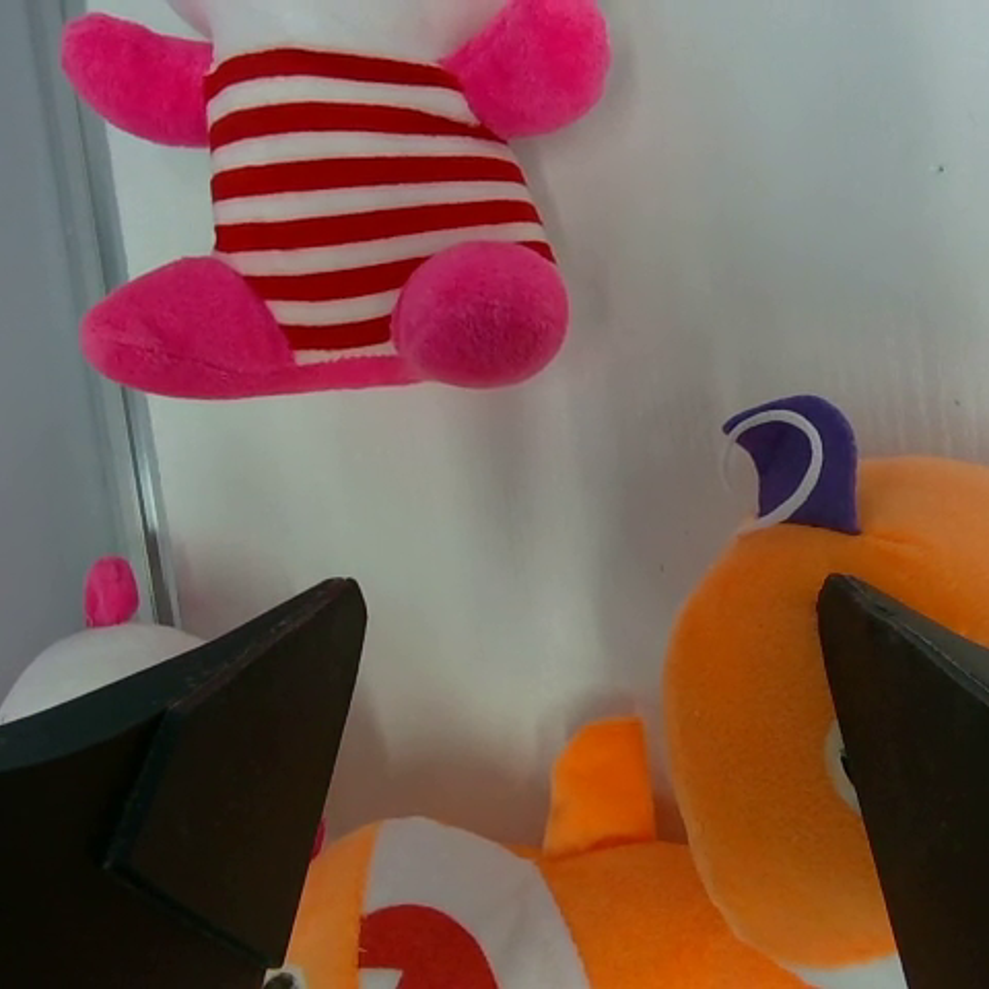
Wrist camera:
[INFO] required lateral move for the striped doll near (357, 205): Left
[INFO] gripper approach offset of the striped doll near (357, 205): 90 millimetres
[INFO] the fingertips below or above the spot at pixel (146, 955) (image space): Above
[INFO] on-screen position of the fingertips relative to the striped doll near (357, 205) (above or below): Below
